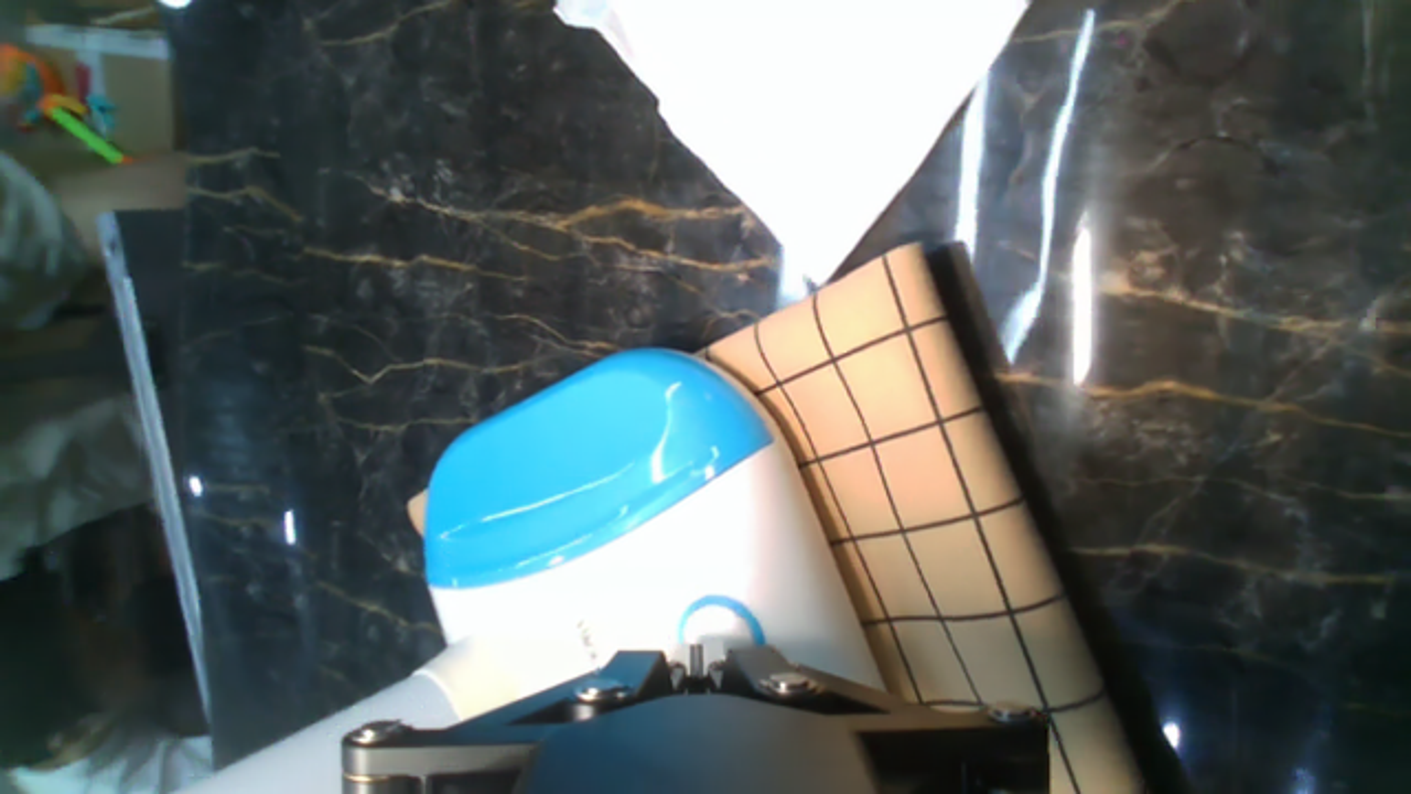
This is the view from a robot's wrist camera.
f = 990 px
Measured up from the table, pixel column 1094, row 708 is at 0.017 m.
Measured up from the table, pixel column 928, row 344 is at 0.016 m.
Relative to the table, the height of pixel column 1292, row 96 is 0.000 m.
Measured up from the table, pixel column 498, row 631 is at 0.036 m.
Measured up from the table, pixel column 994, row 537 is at 0.019 m.
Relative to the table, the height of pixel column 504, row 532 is 0.034 m.
